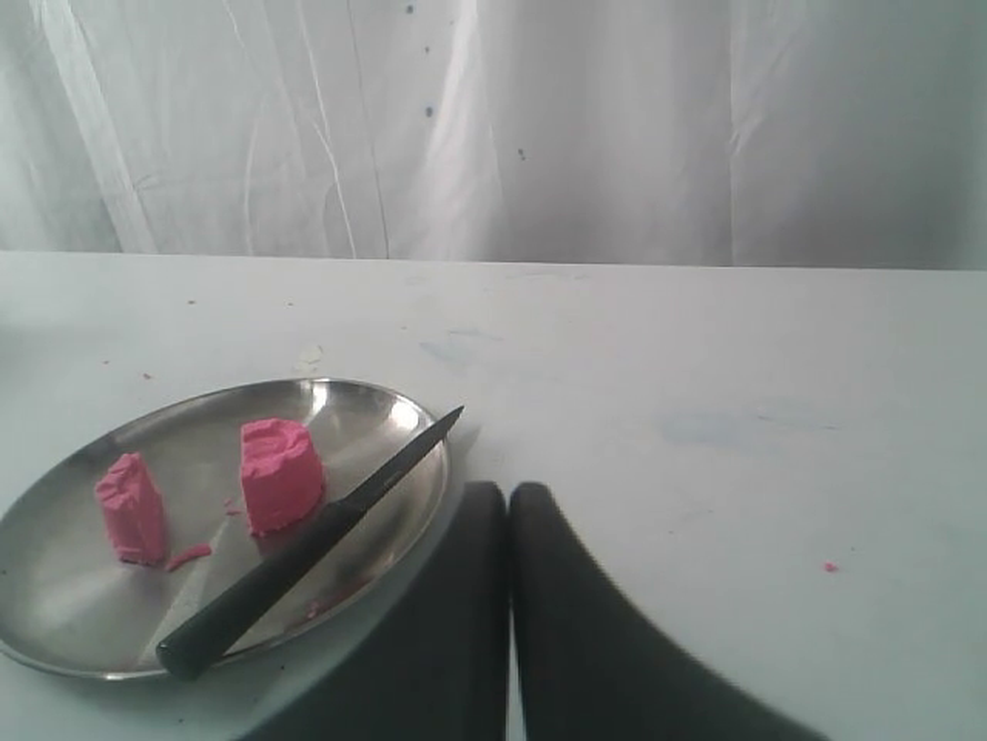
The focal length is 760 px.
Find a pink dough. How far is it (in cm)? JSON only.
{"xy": [128, 497], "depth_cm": 40.5}
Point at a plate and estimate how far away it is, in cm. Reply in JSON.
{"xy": [84, 613], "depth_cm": 38.0}
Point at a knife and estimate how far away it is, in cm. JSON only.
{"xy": [196, 644], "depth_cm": 32.1}
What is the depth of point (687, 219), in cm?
80.2
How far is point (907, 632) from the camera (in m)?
0.336
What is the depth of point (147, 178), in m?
1.037
